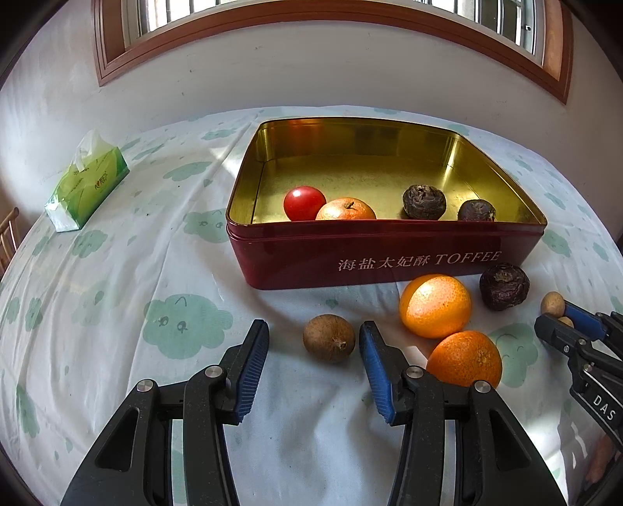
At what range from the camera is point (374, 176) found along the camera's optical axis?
0.23 meters

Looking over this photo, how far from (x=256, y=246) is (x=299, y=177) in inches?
5.45

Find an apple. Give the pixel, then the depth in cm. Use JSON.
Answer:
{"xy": [345, 210], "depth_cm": 14.3}

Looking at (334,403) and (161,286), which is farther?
(161,286)

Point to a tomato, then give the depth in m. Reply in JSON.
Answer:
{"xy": [304, 202], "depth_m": 0.164}

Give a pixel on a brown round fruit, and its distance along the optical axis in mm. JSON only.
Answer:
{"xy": [329, 338], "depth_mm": 107}

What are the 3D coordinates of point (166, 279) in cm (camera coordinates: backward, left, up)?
(-15.3, 10.8, -1.2)

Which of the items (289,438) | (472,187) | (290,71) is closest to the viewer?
(289,438)

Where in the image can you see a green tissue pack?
[86, 183]

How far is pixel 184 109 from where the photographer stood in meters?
0.51

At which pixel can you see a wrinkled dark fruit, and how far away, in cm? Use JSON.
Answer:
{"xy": [503, 286], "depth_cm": 11.9}

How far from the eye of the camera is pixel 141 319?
0.13 metres

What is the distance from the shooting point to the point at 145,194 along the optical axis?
23.4 cm

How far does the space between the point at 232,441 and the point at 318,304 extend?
0.306ft

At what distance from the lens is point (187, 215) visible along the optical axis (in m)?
0.20

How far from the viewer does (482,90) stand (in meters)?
0.41

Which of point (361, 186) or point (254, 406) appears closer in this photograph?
point (254, 406)

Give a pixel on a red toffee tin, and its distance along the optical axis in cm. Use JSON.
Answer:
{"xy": [389, 257], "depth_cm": 13.1}

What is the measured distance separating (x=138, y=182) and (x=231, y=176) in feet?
0.52

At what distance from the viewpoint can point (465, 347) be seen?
0.09 m

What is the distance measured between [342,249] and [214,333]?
0.09 meters

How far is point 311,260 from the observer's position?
13.0cm

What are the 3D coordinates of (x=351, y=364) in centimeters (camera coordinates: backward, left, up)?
(-11.7, -2.0, -5.3)
